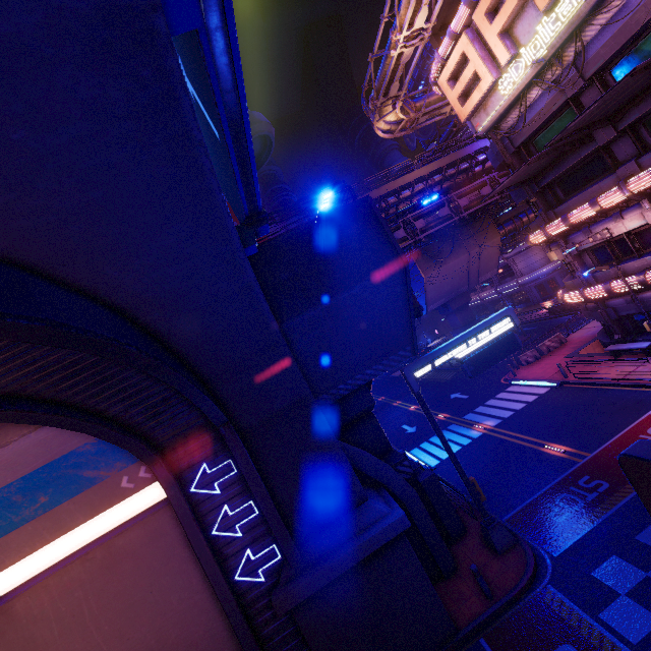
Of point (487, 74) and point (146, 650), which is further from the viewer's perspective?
point (487, 74)

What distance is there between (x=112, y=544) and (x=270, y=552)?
4.66 metres

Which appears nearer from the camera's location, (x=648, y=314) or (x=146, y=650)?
(x=146, y=650)

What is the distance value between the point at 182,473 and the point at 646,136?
80.1 feet

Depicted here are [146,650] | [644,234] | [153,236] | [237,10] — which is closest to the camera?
[153,236]

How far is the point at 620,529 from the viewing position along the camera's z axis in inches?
408

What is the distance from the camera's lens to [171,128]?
3111 mm

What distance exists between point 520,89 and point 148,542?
87.7 feet

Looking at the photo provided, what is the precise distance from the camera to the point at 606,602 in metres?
8.70

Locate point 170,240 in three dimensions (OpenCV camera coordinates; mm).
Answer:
(-2360, -1292, 4953)

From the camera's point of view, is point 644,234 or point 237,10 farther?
point 237,10

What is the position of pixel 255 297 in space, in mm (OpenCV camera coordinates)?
(-1695, -680, 7918)

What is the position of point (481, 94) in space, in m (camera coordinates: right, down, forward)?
(9.32, -13.81, 19.42)

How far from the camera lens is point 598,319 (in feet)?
69.9

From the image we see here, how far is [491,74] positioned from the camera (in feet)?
60.2

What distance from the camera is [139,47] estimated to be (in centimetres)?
225

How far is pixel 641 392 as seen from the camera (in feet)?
53.7

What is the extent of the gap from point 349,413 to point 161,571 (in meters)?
8.10

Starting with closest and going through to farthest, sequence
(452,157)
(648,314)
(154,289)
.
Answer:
(154,289) < (648,314) < (452,157)

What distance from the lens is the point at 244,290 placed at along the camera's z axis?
7.54m

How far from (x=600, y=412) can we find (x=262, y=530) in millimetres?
17295

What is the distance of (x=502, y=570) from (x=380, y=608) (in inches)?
178

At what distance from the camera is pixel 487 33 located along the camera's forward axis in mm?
17453
